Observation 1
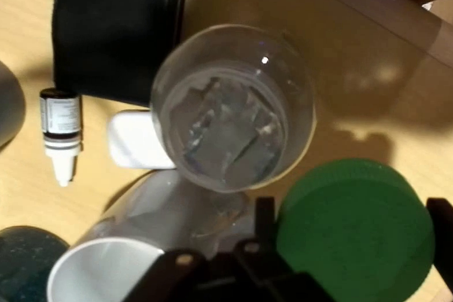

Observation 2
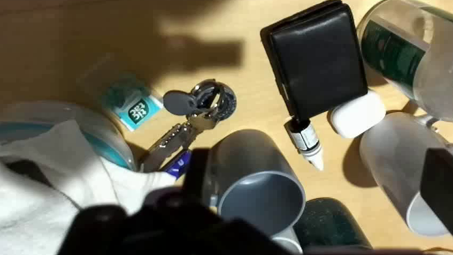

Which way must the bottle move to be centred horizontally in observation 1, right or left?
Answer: Right
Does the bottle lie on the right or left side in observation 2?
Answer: Right
